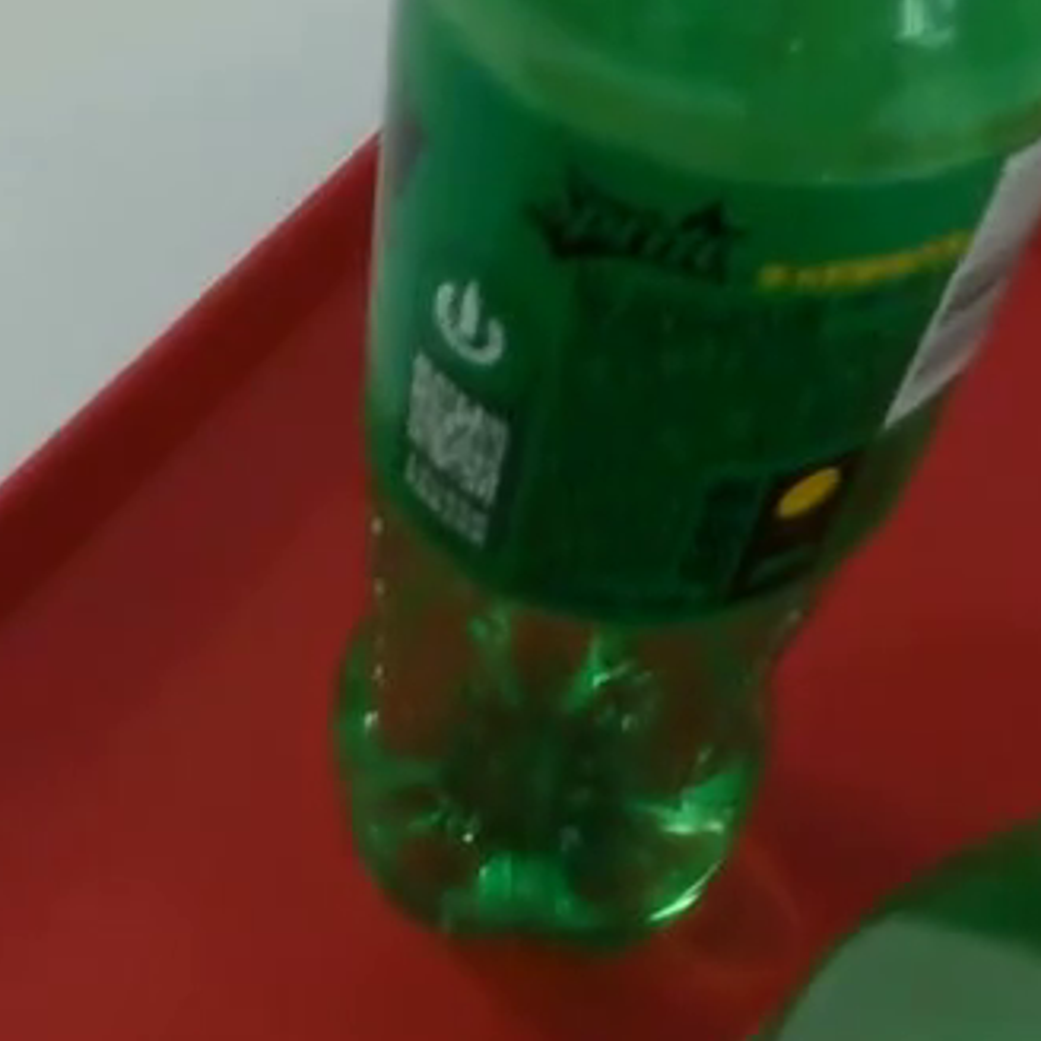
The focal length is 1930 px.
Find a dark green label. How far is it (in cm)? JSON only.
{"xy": [645, 360], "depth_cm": 16.3}
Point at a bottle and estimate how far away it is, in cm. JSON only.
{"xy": [731, 138], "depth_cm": 14.5}
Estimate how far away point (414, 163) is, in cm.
16.5
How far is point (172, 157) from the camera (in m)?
0.363
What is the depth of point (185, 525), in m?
0.314
